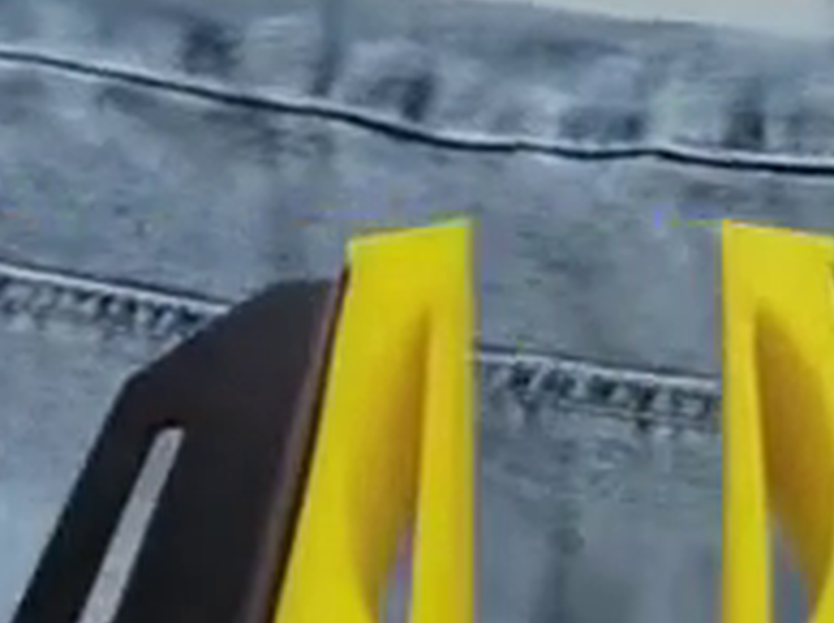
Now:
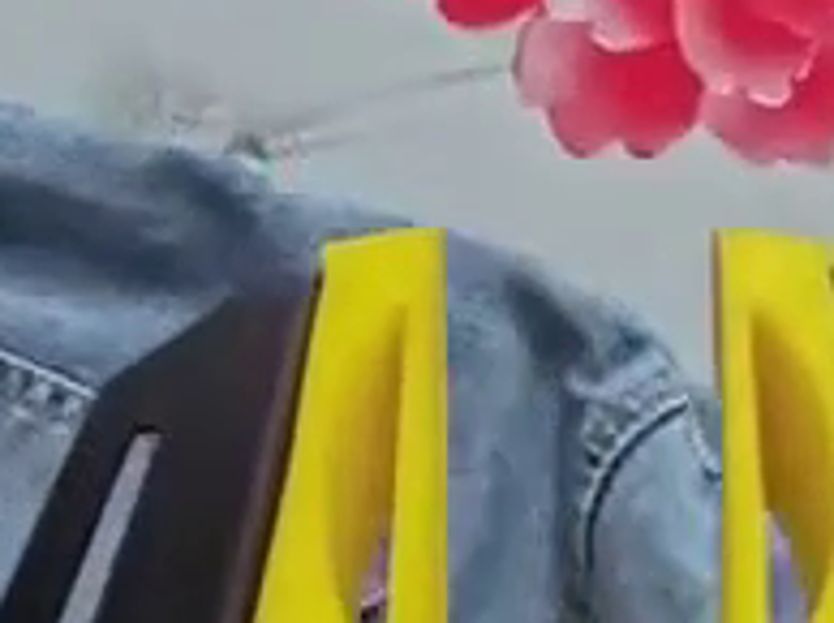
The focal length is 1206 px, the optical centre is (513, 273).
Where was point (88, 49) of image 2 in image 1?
out of view
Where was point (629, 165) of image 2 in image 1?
out of view
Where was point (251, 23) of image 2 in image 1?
out of view
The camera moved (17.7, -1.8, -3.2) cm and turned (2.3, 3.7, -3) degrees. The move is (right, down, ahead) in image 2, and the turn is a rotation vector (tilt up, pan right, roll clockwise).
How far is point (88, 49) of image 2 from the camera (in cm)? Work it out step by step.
In image 1: out of view, so can't triangulate
Estimated depth ≈ 33.5 cm
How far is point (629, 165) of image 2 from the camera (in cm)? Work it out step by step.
In image 1: out of view, so can't triangulate
Estimated depth ≈ 33.8 cm
